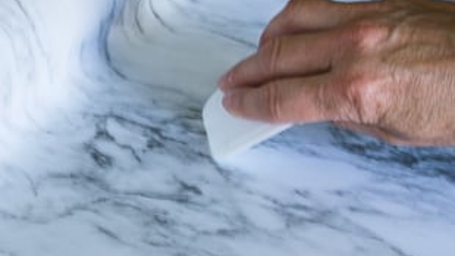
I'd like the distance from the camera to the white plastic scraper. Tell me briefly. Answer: That's 1121 mm.
